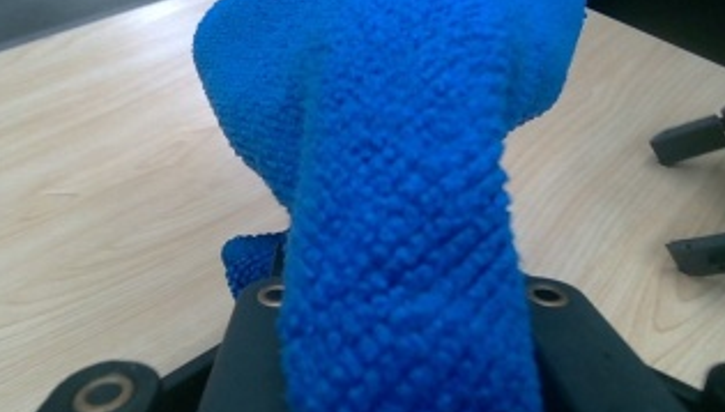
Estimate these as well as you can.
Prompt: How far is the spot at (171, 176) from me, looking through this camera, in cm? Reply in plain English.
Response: From where the picture was taken, the spot at (171, 176) is about 30.9 cm away.

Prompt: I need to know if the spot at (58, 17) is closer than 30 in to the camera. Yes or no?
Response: No

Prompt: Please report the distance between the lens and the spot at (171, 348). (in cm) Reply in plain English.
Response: The spot at (171, 348) sits 23.7 cm from the camera.

